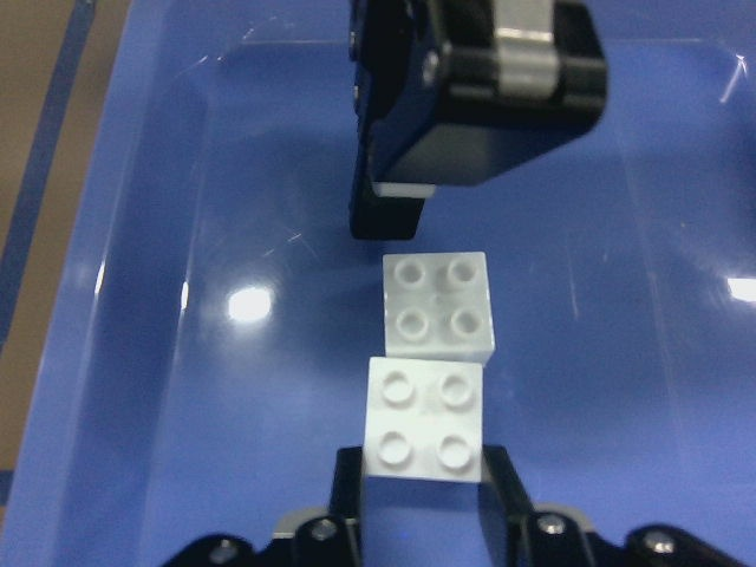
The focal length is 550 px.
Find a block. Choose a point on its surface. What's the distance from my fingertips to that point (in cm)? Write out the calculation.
Where the fingertips would meet: pixel (420, 481), depth: about 16.0 cm
Block: pixel (423, 422), depth: about 14.9 cm
Forward = object depth - fingertip depth = 14.9 - 16.0 = -1.1 cm
Right of the fingertips: about 0.0 cm
Down from the fingertips: about -2.0 cm
Distance = sqrt(forward^2 + right^2 + down^2) = sqrt((-1.1)^2 + 0.0^2 + (-2.0)^2) = 2.3 cm
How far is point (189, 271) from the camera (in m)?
0.192
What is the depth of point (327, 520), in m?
0.111
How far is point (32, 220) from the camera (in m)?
0.202
